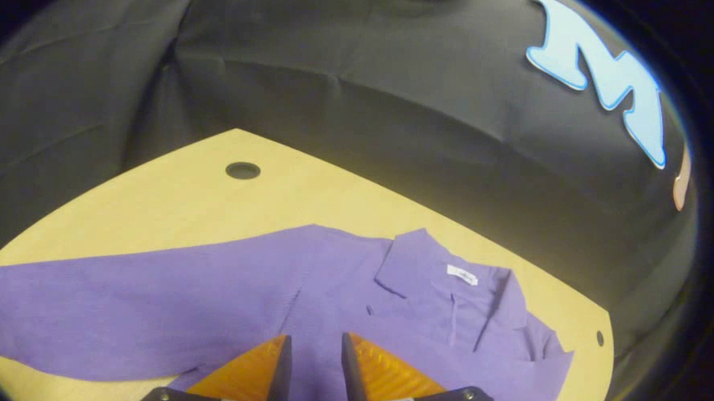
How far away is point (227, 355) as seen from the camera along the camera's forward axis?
13.1 cm

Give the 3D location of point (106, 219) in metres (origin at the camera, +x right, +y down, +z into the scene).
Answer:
(-0.274, 0.014, 0.185)

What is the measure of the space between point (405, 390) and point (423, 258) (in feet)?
0.744

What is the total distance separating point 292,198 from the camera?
32.6 cm

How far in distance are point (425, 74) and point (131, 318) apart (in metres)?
0.473

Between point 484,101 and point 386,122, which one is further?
point 386,122

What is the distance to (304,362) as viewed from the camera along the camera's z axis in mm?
150

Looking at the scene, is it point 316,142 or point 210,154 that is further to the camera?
point 316,142

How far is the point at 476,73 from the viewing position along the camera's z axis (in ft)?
1.017

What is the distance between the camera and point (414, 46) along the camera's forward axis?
1.053 feet

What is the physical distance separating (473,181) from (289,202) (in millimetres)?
282

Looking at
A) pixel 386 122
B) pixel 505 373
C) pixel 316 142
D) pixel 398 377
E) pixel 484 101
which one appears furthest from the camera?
pixel 316 142

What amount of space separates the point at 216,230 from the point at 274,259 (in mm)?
75

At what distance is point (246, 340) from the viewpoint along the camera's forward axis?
0.484 feet

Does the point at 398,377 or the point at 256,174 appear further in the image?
the point at 256,174

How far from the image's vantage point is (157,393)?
0.144ft

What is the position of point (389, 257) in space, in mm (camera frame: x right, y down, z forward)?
(37, 70, 277)

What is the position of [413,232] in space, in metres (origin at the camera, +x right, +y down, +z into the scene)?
(0.074, 0.045, 0.324)

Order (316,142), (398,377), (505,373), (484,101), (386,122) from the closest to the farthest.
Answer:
(398,377), (505,373), (484,101), (386,122), (316,142)

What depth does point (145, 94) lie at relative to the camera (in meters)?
0.528

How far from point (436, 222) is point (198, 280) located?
344mm

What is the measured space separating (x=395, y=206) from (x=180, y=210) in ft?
0.979

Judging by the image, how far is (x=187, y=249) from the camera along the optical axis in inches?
7.81
